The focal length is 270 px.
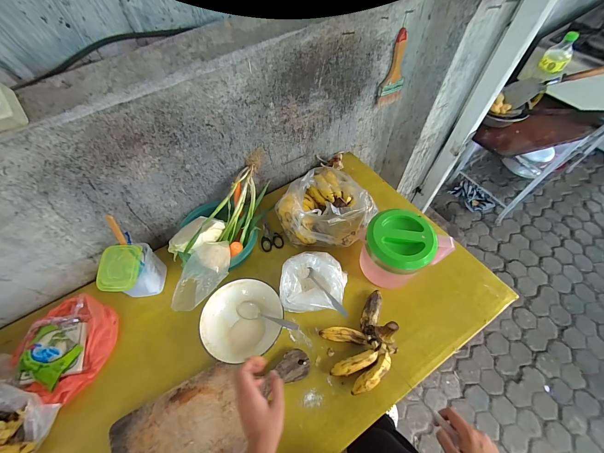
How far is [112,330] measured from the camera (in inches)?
23.37

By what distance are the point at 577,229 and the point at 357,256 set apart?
165.4 centimetres

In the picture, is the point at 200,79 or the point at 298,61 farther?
the point at 298,61

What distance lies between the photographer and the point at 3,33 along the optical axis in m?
0.39

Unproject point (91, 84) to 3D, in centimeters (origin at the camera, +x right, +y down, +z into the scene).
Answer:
(-33.5, -22.7, 43.4)

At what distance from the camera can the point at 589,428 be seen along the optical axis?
3.569 feet

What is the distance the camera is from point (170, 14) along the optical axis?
0.48 m

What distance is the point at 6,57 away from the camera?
0.43 metres

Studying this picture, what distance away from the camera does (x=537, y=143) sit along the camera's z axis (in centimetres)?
93.0

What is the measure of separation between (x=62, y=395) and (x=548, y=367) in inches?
67.41

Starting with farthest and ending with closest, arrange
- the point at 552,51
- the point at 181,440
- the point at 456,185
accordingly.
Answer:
the point at 456,185, the point at 552,51, the point at 181,440

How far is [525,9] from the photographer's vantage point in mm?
667

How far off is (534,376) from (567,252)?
2.304 feet

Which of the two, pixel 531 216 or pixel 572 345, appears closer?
pixel 572 345

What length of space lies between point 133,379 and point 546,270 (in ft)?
6.01

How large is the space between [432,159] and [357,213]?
0.72m

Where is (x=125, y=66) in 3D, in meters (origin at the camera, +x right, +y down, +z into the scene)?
(-0.290, -0.262, 0.448)

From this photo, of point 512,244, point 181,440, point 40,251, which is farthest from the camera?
point 512,244

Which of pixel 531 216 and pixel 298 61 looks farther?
pixel 531 216

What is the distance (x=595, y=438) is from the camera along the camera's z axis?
1073mm

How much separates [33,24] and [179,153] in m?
0.26

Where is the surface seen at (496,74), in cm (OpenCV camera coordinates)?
(56.4, -44.2, 79.1)

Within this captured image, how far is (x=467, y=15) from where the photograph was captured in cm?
62.4
